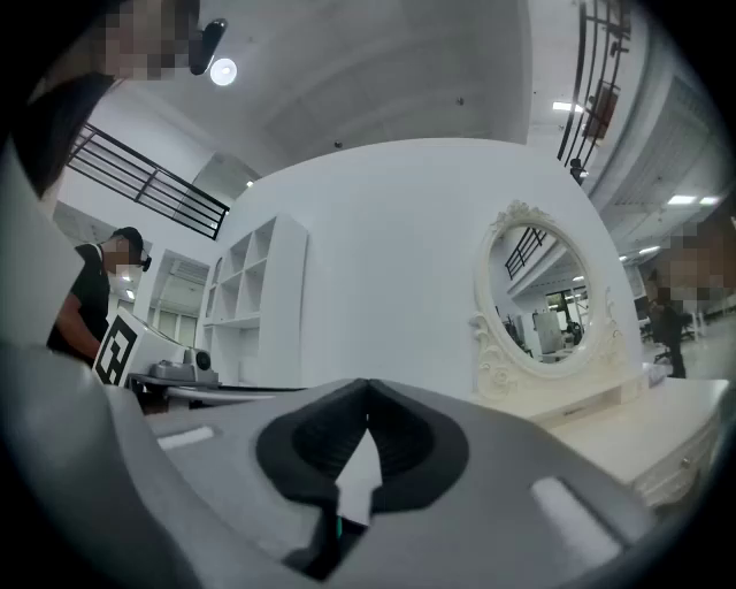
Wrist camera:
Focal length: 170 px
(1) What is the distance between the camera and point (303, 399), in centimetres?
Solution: approx. 7.2 cm
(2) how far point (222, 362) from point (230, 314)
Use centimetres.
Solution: approx. 37.5 cm
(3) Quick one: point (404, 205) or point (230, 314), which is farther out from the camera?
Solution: point (230, 314)
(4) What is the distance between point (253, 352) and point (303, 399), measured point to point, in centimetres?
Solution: approx. 131.3 cm
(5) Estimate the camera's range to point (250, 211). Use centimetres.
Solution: approx. 195.1 cm
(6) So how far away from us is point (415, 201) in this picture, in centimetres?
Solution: approx. 86.3 cm
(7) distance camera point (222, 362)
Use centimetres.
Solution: approx. 101.4 cm
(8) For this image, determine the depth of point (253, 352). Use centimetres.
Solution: approx. 106.4 cm
